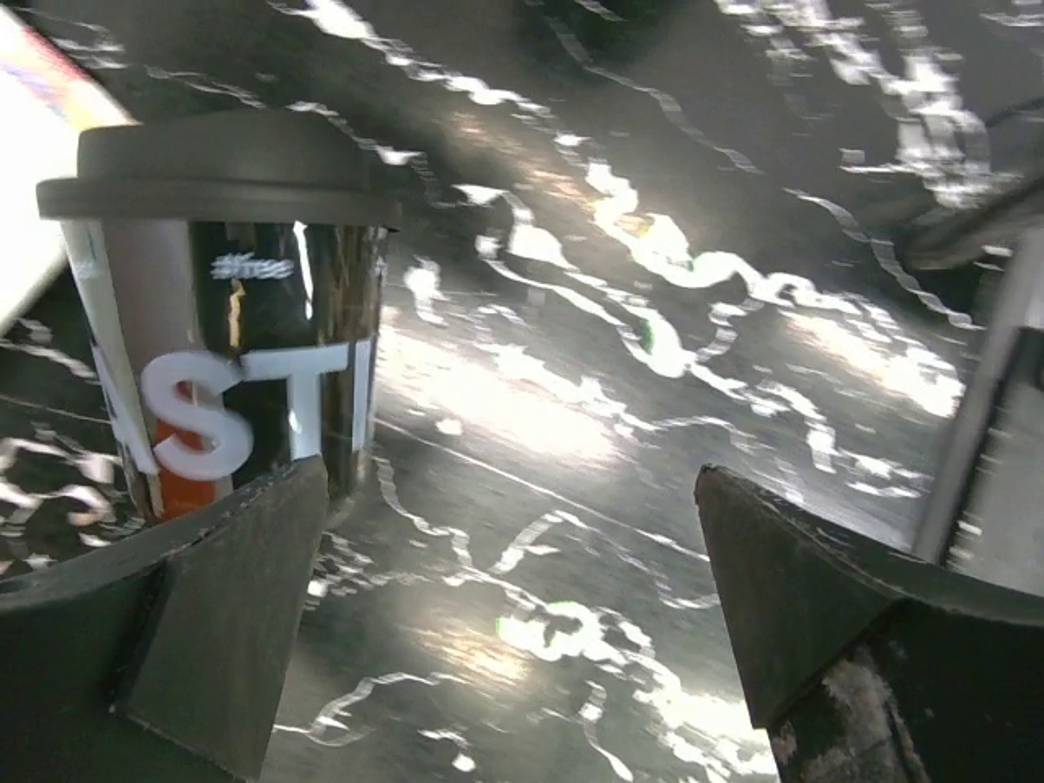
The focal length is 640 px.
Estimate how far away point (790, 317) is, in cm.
30.4
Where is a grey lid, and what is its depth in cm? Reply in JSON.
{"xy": [245, 163], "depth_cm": 13.7}
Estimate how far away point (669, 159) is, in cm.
27.6
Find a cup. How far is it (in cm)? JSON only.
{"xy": [225, 232], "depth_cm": 13.4}
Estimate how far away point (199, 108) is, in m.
0.21
